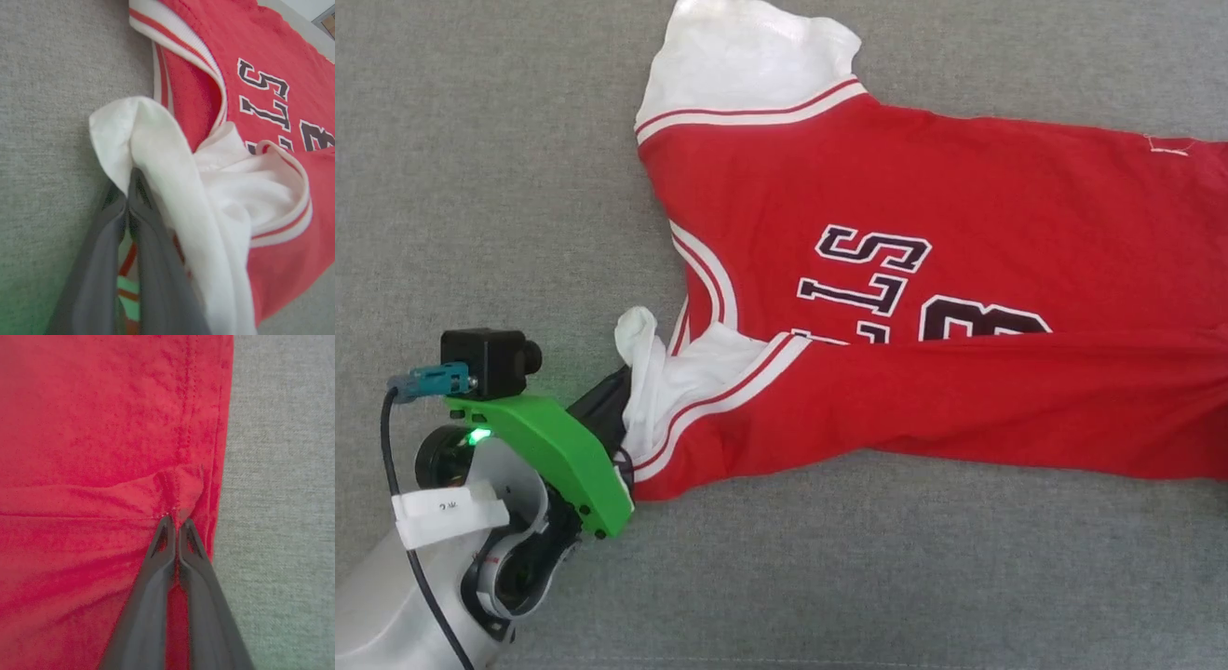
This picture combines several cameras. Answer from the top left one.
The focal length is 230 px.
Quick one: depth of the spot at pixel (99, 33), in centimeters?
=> 11.0 cm
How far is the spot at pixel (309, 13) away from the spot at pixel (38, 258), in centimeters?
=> 182.5 cm
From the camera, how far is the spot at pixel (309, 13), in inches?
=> 55.5 in
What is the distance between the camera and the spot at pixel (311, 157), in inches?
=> 7.6 in
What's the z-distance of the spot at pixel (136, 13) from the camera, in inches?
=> 4.3 in
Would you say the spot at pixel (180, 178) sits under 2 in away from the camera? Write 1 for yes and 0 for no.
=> 0
